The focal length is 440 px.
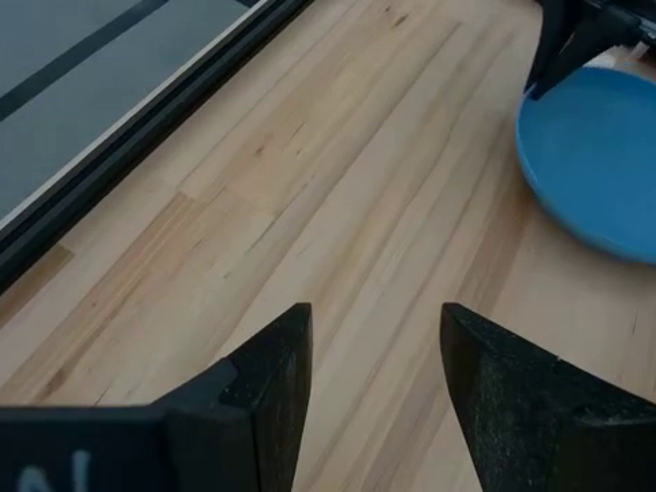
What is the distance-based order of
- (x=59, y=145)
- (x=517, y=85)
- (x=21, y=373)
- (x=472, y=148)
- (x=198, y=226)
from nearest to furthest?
(x=21, y=373) → (x=198, y=226) → (x=472, y=148) → (x=517, y=85) → (x=59, y=145)

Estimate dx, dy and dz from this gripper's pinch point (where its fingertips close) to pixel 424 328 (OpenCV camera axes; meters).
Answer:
(0.050, 0.034, 0.181)

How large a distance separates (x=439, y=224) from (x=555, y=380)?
0.269m

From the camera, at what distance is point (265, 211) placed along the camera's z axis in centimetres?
31.9

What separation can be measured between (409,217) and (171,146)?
0.610 ft

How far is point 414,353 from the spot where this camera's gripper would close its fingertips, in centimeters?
18.4

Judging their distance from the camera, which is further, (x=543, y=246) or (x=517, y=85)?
(x=517, y=85)

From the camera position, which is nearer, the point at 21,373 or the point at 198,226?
the point at 21,373

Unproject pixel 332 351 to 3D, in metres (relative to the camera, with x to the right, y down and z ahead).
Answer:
(0.003, 0.066, 0.277)

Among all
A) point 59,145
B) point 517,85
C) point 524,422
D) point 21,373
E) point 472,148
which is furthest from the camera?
point 59,145

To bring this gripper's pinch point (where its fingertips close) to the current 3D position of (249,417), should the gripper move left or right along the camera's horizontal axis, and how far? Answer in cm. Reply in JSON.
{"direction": "left", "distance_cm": 2.4}

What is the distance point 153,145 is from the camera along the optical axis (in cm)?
33.3

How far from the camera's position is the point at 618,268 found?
32.6cm

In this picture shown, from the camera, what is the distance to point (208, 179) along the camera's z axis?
0.326m

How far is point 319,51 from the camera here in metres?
0.402

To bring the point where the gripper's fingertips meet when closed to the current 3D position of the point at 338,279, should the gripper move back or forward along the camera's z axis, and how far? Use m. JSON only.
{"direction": "forward", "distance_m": 0.191}

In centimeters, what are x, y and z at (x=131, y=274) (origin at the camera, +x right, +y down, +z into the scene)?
(-12.5, 1.8, 28.7)

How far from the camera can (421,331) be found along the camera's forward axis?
11.37 inches

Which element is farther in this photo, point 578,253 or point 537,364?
point 578,253

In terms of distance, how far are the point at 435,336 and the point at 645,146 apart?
0.885ft

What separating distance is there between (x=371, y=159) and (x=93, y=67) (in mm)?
1521

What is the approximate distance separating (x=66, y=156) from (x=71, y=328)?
4.178ft

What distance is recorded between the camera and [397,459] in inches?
9.90

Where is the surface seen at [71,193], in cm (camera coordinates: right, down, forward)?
(-16.7, -3.4, 29.4)

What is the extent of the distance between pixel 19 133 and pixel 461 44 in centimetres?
141.2

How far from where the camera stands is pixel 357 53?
40.5cm

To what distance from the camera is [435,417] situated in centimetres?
26.4
